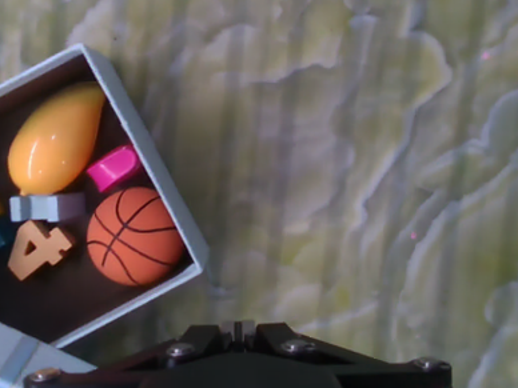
Is the 8.8 centimetres opening of the gripper too small for the basketball?
[A] No
[B] Yes
-> A
From the camera's view, to reach the mango-like fruit at (x=51, y=150), which way must the basketball travel horizontally?
[A] left
[B] right
-> A
which way does the basketball move in the image to get to the mango-like fruit at (x=51, y=150), up or down?
[A] down
[B] up
-> B
